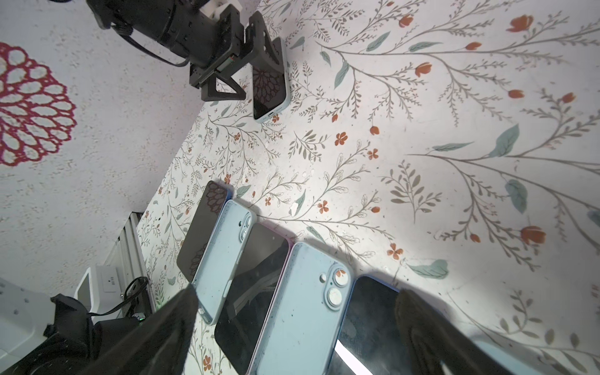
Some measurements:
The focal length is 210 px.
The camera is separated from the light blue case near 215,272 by 0.303 m.
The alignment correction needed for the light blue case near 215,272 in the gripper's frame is 0.117 m to the left and 0.158 m down.
